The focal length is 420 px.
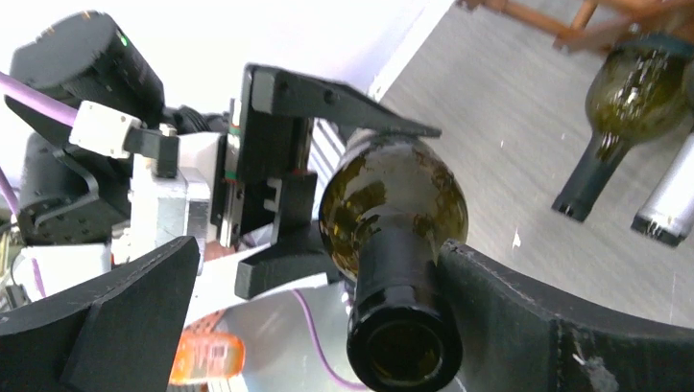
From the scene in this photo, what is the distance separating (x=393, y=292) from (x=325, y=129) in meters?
0.681

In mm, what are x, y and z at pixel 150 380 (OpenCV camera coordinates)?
(-53, 50, 108)

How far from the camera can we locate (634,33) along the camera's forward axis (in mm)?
311

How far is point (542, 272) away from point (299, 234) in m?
0.318

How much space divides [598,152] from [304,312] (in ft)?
1.693

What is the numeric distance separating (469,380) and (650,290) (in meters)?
0.374

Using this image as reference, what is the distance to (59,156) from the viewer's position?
9.57 inches

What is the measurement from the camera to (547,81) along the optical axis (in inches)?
19.79

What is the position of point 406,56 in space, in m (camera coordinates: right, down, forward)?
(0.094, -0.224, 0.670)

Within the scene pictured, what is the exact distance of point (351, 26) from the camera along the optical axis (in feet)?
2.220

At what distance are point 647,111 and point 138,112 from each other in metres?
0.376

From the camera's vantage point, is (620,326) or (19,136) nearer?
(620,326)

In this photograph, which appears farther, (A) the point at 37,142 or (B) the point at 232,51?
(B) the point at 232,51

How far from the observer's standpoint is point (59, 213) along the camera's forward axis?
25.4cm

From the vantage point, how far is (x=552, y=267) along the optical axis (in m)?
0.460

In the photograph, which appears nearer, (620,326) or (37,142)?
(620,326)

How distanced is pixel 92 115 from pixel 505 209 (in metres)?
0.459

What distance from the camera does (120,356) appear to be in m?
0.091

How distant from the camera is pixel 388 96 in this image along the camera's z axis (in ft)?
2.229

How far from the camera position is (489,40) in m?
0.566

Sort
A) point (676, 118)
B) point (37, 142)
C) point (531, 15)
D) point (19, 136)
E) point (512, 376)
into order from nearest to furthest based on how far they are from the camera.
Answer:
point (512, 376) < point (37, 142) < point (676, 118) < point (531, 15) < point (19, 136)

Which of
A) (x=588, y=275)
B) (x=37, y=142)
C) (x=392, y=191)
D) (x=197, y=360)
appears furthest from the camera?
(x=197, y=360)

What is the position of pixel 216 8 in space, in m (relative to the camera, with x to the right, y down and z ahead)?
(-0.181, -0.260, 0.561)
